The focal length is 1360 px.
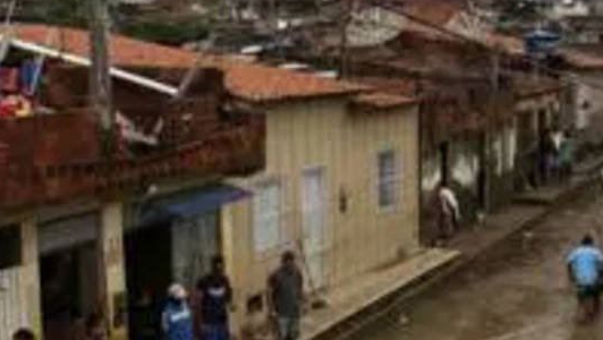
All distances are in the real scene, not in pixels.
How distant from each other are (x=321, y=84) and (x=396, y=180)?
3496 millimetres

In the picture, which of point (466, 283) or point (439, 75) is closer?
point (466, 283)

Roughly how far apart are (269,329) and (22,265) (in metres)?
5.81

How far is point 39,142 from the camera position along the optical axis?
1368 cm

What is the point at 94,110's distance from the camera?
14.8 meters

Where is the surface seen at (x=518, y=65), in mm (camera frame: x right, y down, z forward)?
(6052, -2931, 37677)

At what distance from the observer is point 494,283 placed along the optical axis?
24.5 meters

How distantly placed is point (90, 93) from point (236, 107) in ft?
8.85

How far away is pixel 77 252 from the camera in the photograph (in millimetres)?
15409

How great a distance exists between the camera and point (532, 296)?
23316mm

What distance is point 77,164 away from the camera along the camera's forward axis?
1431 cm

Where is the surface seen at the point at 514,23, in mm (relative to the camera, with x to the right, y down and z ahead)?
(9410, -6509, 59910)

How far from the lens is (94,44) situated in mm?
14987

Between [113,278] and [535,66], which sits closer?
[113,278]

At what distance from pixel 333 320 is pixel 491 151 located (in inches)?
487

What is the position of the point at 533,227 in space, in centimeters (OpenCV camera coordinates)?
(523, 129, 3037)

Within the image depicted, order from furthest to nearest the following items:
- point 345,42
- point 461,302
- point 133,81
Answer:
point 345,42 > point 461,302 > point 133,81

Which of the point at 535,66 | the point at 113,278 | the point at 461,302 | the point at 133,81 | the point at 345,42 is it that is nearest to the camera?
the point at 113,278

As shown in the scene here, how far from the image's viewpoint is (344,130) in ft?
74.8

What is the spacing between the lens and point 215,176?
57.4ft

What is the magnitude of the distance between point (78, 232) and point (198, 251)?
3.08 meters

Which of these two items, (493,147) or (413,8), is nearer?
(493,147)

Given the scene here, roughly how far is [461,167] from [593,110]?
14.7 meters
